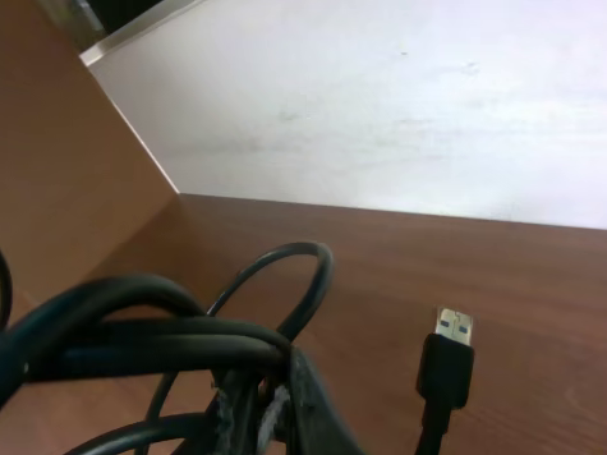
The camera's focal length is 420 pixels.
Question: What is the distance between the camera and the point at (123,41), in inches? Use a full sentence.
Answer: The estimated depth of the point at (123,41) from the camera is 29.7 in.

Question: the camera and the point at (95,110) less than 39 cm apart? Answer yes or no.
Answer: no

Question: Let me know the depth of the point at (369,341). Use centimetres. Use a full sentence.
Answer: The depth of the point at (369,341) is 46.2 cm.

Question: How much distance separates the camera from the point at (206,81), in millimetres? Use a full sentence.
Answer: From the lens, the point at (206,81) is about 677 mm away.

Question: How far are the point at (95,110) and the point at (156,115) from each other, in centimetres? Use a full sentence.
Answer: The direct distance between the point at (95,110) and the point at (156,115) works out to 16.6 cm.

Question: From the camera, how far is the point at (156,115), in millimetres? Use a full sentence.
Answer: The estimated depth of the point at (156,115) from the camera is 853 mm.

